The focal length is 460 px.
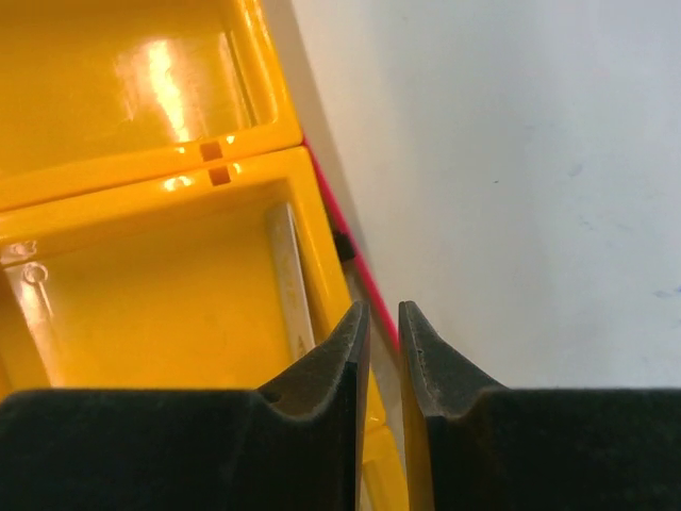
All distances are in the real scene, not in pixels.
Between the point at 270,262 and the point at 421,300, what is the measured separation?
8.4cm

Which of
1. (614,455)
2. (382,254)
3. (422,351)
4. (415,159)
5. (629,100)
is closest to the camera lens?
(614,455)

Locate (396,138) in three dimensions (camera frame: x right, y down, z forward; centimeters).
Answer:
(2.6, -5.3, 21.1)

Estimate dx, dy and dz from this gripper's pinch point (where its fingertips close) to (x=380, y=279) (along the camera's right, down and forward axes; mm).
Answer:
(7, -5, 89)

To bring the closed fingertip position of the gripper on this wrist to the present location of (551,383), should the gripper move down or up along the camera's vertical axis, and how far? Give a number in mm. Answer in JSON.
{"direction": "down", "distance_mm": 43}

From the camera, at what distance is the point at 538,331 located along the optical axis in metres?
0.20

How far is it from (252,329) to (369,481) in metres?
0.10

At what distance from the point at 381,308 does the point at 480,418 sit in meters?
0.21

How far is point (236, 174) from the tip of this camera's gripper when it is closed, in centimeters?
7.6

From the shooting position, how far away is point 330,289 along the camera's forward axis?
0.19 m

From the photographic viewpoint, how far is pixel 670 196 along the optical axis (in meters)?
0.16

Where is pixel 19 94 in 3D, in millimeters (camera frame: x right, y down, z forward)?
(-149, -75, 232)

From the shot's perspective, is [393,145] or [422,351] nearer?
[422,351]

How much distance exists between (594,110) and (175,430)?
0.19m

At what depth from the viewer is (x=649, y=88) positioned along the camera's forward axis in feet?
0.52

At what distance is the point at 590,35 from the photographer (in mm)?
162

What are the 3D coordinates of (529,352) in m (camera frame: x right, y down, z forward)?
(0.089, 0.046, 0.209)

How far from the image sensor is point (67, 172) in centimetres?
16.7

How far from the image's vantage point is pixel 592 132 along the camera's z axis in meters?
0.17

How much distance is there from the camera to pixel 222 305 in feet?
0.82

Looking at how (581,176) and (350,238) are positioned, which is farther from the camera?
(350,238)

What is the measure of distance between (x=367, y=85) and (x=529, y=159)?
0.261 ft

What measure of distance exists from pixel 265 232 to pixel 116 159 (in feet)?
0.31

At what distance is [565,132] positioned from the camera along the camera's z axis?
0.17 meters

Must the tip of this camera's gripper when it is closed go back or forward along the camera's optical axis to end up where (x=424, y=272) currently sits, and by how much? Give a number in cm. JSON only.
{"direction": "forward", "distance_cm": 7.5}

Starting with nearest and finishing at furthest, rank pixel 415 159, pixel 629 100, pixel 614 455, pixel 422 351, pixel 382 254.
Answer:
pixel 614 455 → pixel 422 351 → pixel 629 100 → pixel 415 159 → pixel 382 254
